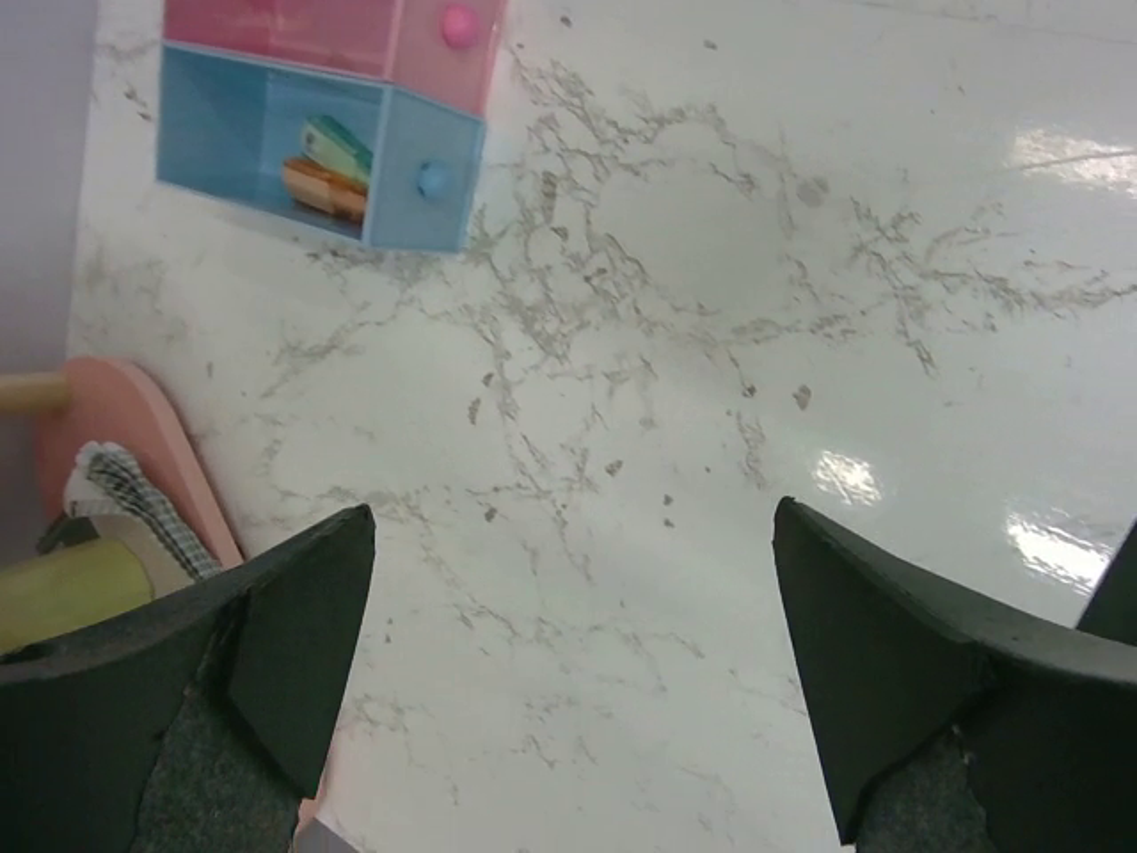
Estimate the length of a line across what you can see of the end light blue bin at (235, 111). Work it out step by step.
Real size: about 18.2 cm
Edge pixels: (160, 119), (473, 185)
Size in pixels = sqrt((473 - 160)^2 + (185 - 119)^2) = 320 px
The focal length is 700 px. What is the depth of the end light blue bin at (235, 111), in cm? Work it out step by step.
Depth = focal length * real size / size in pixels = 700 * 18.2 / 320 = 39.8 cm
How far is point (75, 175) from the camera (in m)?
0.532
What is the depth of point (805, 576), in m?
0.128
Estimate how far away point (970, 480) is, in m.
0.302
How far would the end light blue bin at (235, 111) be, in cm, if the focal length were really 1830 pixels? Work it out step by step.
Depth = focal length * real size / size in pixels = 1830 * 18.2 / 320 = 104.1 cm
